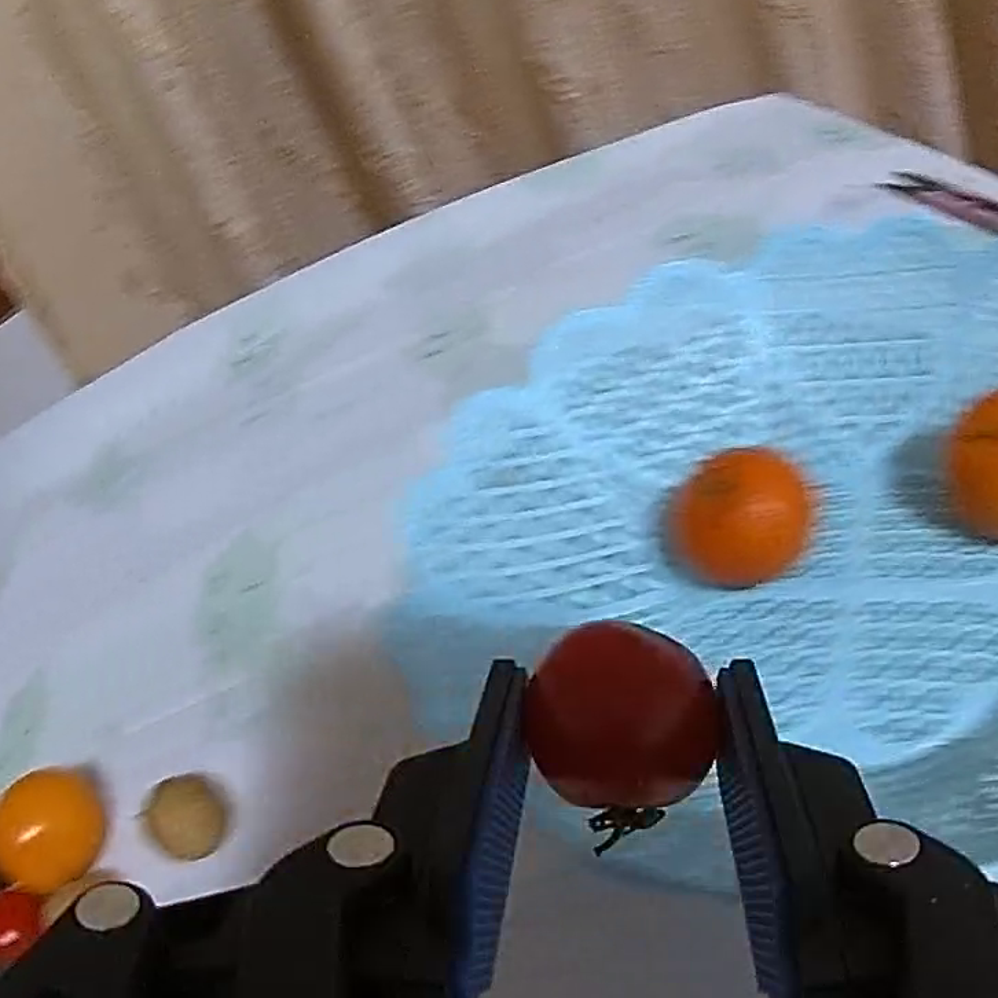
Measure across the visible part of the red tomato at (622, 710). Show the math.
Actual span ≈ 2.6 cm
Edge pixels: (622, 623), (622, 807)
Span in the image = 807 - 623 = 184 px
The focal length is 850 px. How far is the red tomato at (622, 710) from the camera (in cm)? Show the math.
Distance from the camera = focal length · actual span / span in the image = 850 · 2.6 / 184 = 12.0 cm
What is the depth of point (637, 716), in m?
0.11
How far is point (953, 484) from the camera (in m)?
0.21
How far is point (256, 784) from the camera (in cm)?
23.0
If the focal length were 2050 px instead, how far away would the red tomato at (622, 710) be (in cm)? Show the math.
Distance from the camera = focal length · actual span / span in the image = 2050 · 2.6 / 184 = 29.0 cm
